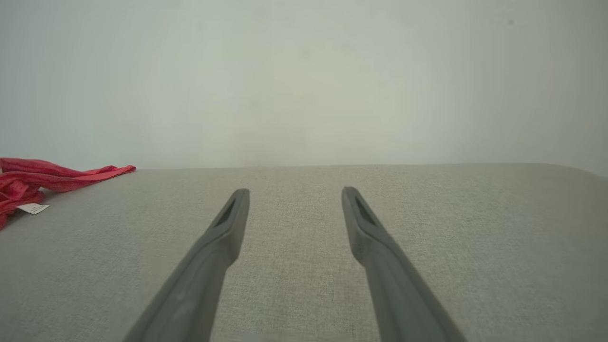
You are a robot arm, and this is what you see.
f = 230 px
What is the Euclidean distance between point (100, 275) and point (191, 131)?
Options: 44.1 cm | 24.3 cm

44.1 cm

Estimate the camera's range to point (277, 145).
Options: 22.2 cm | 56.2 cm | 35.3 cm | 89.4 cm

56.2 cm

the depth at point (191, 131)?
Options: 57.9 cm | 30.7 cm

57.9 cm

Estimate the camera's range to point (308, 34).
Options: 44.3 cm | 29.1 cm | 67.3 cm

44.3 cm

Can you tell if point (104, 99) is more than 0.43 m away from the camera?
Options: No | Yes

Yes

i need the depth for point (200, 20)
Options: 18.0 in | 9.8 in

18.0 in

